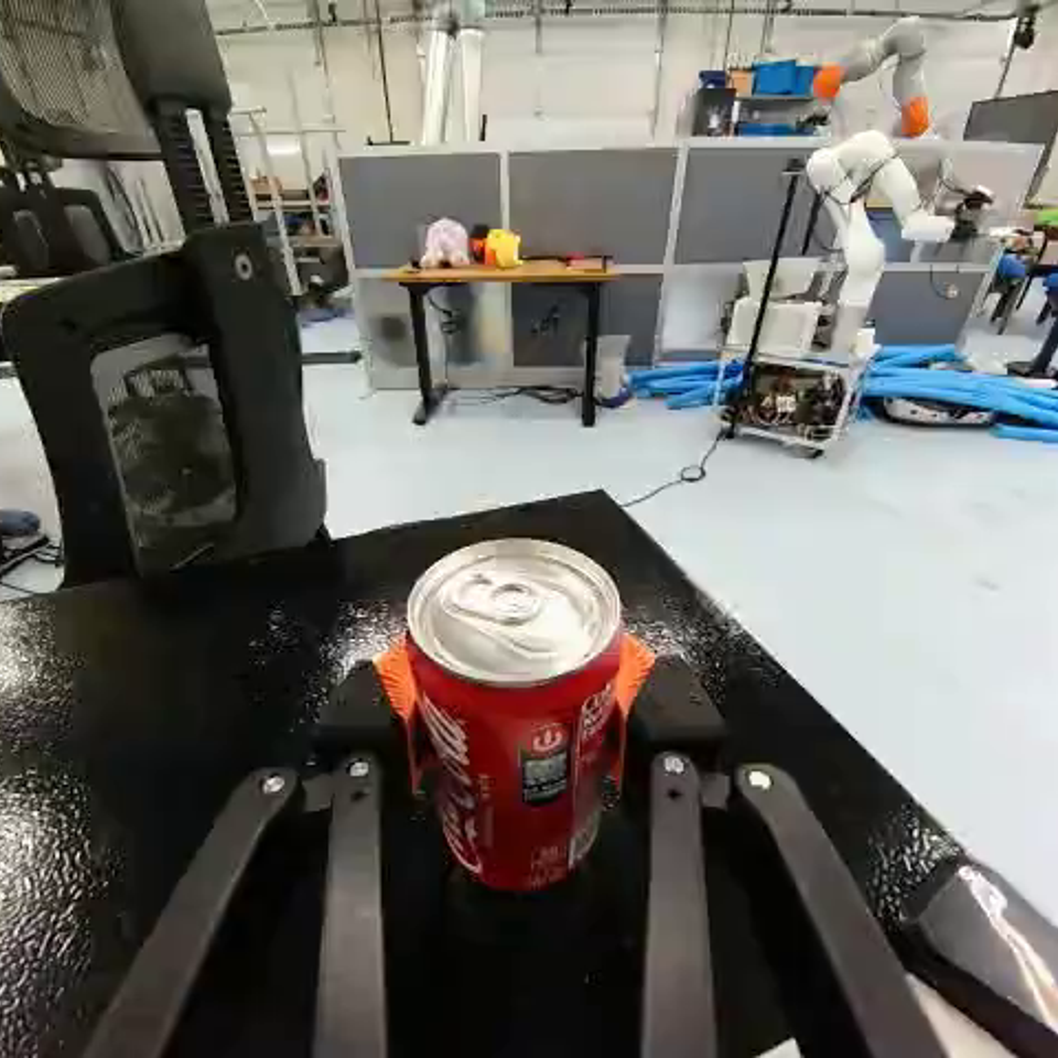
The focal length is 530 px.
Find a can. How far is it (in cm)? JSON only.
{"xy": [512, 618], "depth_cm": 13.6}
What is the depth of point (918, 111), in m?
2.647
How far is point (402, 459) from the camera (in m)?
2.477
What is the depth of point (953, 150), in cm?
263.9
